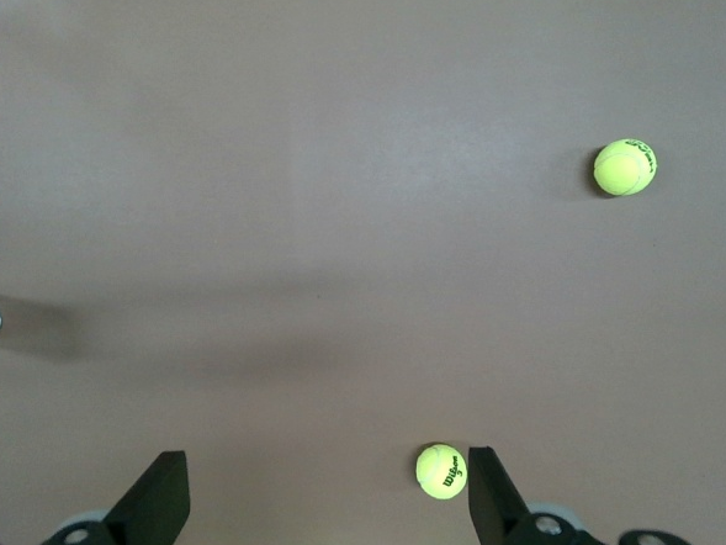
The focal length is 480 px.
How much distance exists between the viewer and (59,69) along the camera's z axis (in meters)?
0.604

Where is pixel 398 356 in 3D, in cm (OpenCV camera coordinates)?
(4.9, 11.6, 65.5)

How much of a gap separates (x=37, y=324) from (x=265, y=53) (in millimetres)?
482

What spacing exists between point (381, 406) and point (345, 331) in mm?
119

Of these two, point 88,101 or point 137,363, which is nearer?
point 88,101

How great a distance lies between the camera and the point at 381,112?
61.1 centimetres

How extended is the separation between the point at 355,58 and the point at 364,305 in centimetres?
31.6

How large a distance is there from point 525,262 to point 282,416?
39.6 cm

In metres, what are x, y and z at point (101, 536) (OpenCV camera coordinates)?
(-0.058, 0.059, 0.103)

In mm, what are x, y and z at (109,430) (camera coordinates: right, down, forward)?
(-365, 228, 673)

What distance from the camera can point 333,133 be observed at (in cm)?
61.5

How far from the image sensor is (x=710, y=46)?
0.595 meters

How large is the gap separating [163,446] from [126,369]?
0.125 metres

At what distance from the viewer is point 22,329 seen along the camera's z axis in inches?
25.71

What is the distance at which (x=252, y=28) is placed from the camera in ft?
1.957

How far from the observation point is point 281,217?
2.067ft

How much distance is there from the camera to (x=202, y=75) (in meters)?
0.605

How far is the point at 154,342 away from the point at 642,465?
713 mm

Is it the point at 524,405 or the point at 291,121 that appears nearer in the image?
the point at 291,121

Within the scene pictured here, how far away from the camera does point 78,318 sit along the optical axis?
2.134 ft

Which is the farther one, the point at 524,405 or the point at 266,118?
the point at 524,405
